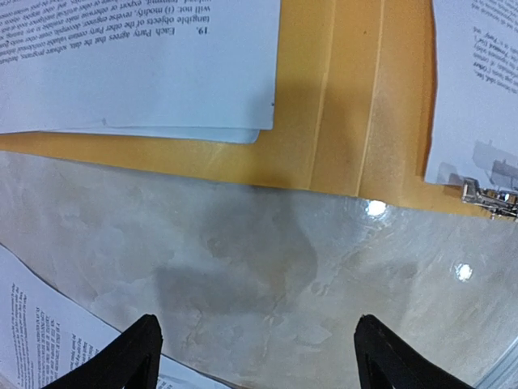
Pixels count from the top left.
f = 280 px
The along-axis distance from the fingertips to the folder at (354,93) works out to 4.3 centimeters.
Right now, the metal clip at (484,196) is 10.8 centimeters from the gripper tips.
Relative to the gripper, the folder at (354,93) is on the right.
Seen from the gripper's frame, the fingertips reach the paper at (51,335) by moving 14.2 centimeters to the left, 6.1 centimeters down and 1.8 centimeters forward.
Judging by the wrist camera, the tool tip reaches alignment with the folder at (354,93) by moving up.
